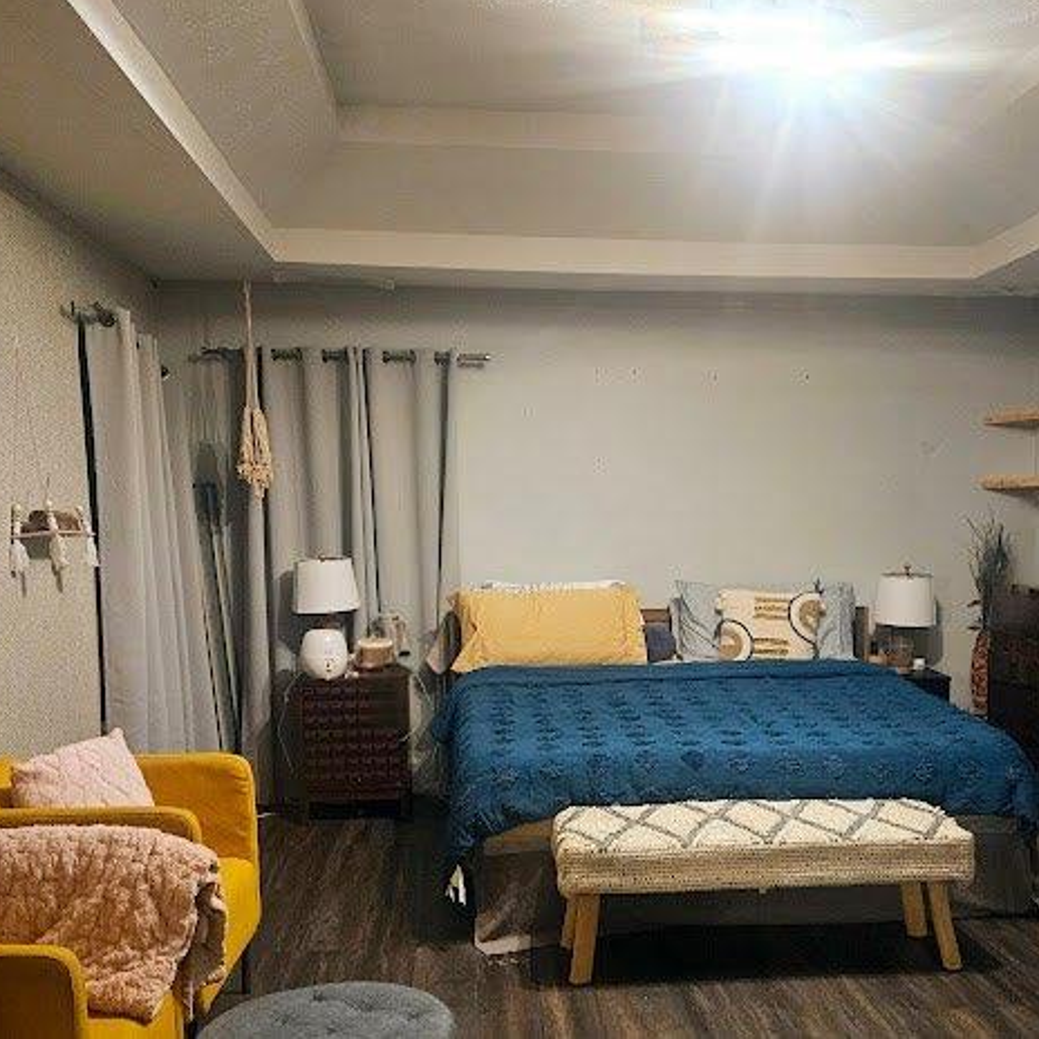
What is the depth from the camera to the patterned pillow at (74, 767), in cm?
213.7
